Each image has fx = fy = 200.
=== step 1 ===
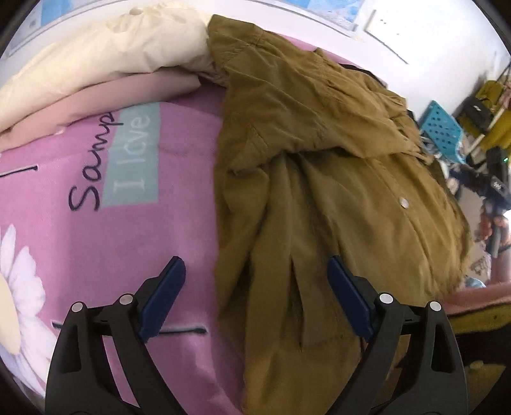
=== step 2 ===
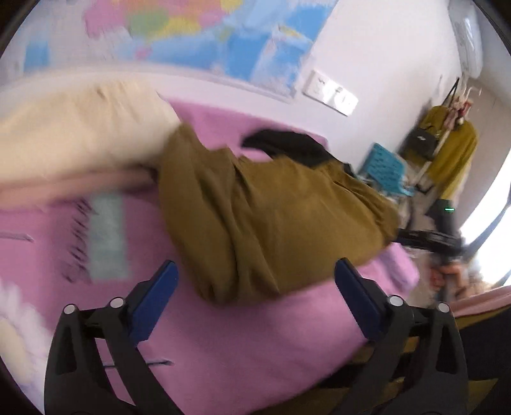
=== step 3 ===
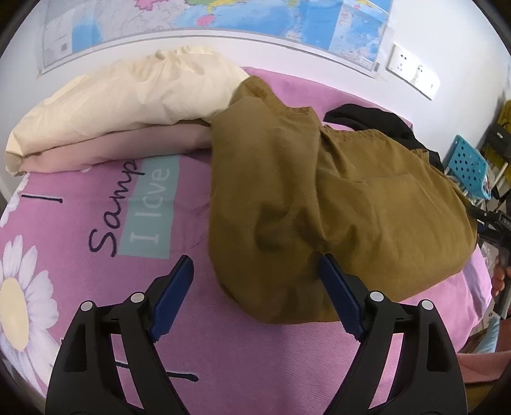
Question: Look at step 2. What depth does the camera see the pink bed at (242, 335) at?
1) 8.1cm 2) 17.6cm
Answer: 2) 17.6cm

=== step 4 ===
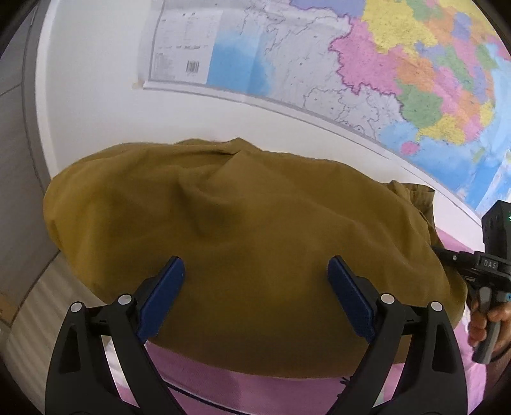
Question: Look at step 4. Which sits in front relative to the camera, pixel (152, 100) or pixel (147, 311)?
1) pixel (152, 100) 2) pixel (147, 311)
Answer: 2) pixel (147, 311)

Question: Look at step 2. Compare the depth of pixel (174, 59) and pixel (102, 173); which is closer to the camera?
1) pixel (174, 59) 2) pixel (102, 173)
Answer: 2) pixel (102, 173)

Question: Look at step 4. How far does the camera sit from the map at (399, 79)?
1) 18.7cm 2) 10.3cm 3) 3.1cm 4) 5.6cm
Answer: 1) 18.7cm

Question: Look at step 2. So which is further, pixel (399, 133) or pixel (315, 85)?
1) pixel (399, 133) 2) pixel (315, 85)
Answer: 1) pixel (399, 133)

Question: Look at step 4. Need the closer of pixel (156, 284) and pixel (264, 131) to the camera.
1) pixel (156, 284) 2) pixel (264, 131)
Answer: 1) pixel (156, 284)

